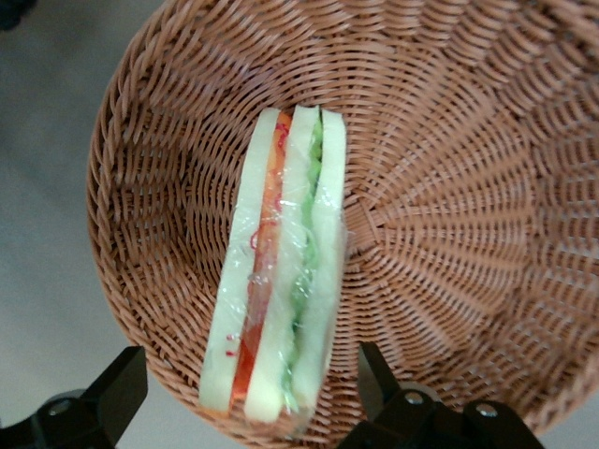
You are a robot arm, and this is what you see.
Seen from the camera, of the basket located at (449,197) and the point at (41,101) the further one is the point at (41,101).
Seen from the camera, of the sandwich located at (281,282) and the point at (430,316) the further one is the point at (430,316).
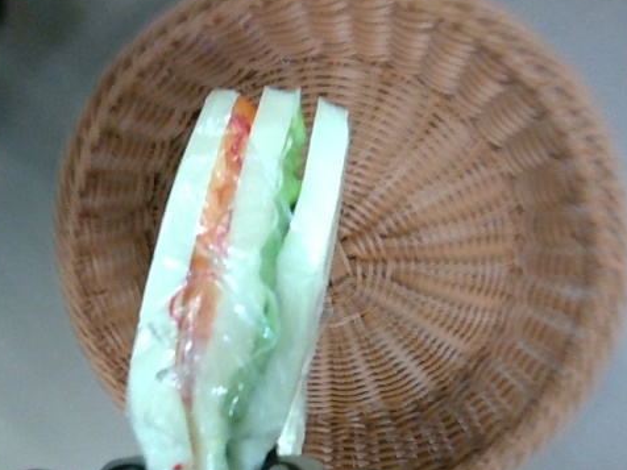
Seen from the camera, of the sandwich located at (243,281) and the point at (565,360) the further one is the point at (565,360).
Seen from the camera, of the point at (146,34) and the point at (65,87) the further one is the point at (65,87).
